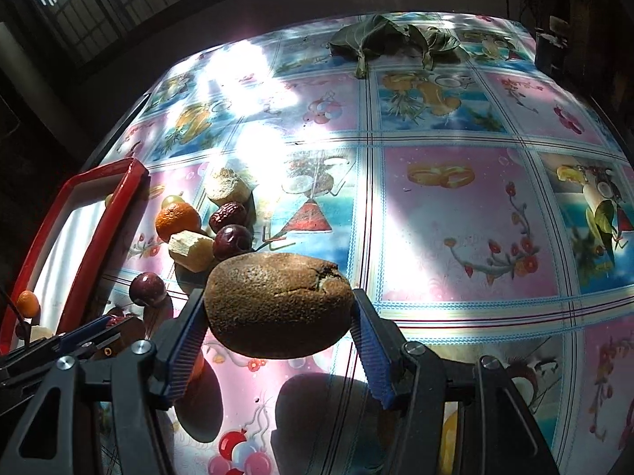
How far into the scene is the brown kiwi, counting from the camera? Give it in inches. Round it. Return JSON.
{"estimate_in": 4}
